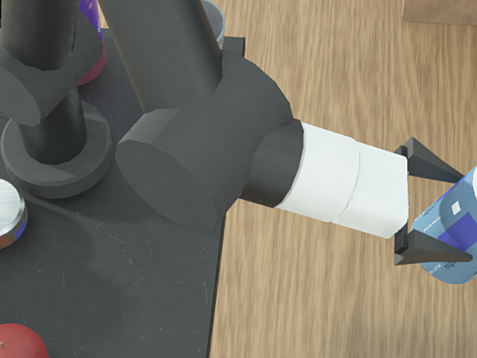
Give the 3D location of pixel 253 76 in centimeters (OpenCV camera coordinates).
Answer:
(1.2, -8.1, 96.5)

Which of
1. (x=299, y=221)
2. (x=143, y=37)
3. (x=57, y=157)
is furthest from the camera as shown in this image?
(x=299, y=221)

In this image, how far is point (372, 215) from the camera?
3.301ft

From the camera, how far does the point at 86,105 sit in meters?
1.491

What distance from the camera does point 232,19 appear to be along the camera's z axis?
8.099 ft

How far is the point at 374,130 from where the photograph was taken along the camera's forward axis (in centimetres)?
231.4

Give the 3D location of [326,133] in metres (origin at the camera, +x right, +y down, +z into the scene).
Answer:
(0.072, -0.038, 1.004)

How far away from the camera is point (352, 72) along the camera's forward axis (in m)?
2.391

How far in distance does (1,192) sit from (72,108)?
13.7 cm

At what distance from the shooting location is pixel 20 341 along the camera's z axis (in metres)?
1.275

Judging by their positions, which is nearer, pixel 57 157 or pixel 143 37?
pixel 143 37

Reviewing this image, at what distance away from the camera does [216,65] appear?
3.149ft

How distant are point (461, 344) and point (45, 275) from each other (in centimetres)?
91.2

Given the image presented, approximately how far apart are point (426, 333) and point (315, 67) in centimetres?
60.2

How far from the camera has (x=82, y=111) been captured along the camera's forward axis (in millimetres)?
1429

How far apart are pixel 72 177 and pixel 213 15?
0.266 m

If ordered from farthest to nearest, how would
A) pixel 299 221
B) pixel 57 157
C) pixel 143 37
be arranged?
pixel 299 221
pixel 57 157
pixel 143 37

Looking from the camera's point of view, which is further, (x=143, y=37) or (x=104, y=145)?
(x=104, y=145)

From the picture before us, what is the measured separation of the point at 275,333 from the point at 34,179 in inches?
30.07

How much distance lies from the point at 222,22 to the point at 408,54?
100.4 cm

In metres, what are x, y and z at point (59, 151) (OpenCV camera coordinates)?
(-0.208, -0.033, 1.424)

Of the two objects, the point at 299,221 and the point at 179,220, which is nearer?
the point at 179,220

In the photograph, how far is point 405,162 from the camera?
1.043 m
